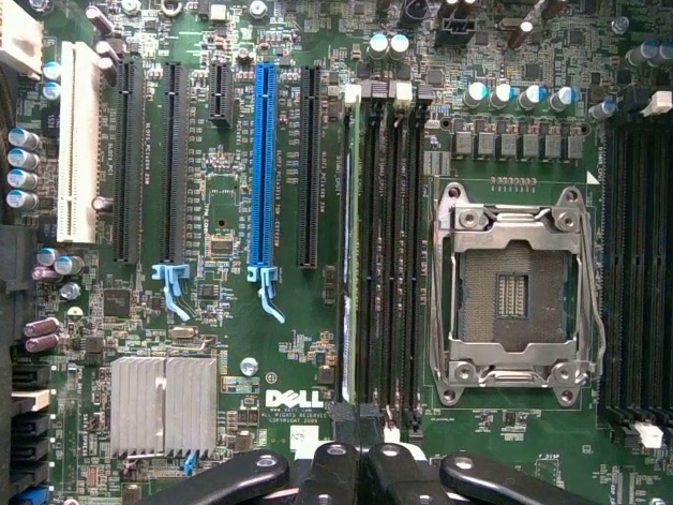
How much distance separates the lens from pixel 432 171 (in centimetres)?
19.8

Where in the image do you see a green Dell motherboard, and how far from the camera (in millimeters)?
[227, 157], 196 millimeters

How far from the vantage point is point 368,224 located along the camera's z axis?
0.195 m

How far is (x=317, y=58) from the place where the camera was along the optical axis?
0.198 m

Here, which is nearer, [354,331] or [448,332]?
[354,331]

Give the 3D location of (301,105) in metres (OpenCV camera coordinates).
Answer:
(-0.016, -0.066, 0.190)

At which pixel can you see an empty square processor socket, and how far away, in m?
(513, 292), 0.197 m

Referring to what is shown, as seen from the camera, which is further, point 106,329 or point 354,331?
point 106,329

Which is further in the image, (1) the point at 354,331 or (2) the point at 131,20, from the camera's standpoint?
(2) the point at 131,20

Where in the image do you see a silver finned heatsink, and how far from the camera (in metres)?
(163, 405), 0.186 metres

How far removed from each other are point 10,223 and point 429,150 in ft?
0.646

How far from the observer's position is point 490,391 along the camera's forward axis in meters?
0.198

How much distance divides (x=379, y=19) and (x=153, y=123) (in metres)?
0.116

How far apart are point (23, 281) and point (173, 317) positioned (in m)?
0.064

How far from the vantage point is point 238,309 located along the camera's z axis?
195 mm

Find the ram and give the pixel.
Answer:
[349, 264]

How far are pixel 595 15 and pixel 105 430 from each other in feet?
0.995

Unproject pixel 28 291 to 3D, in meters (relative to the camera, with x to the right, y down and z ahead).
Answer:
(-0.136, 0.017, 0.184)

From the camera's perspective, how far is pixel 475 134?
198mm

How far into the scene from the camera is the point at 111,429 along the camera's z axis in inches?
7.16

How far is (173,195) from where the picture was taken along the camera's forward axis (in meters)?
0.189
